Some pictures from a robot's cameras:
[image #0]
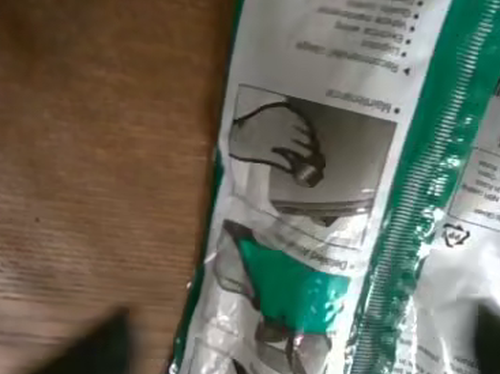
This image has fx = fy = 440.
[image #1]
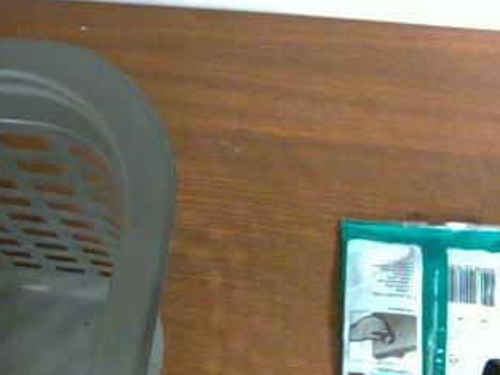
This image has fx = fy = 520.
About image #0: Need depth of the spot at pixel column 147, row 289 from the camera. 175 mm
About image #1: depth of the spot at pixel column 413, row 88 529 mm
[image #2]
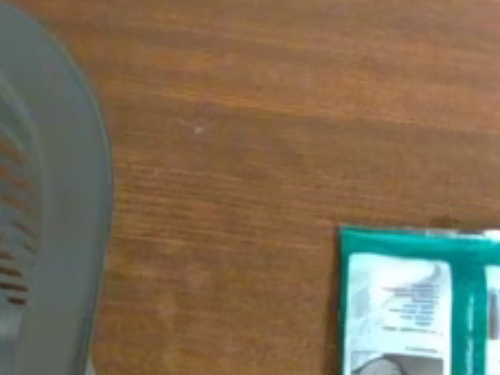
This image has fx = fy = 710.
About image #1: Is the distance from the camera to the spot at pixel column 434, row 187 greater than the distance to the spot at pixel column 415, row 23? no
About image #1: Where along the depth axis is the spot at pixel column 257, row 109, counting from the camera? 522 mm
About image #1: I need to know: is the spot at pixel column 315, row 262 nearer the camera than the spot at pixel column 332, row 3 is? yes
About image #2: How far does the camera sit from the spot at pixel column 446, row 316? 432 mm
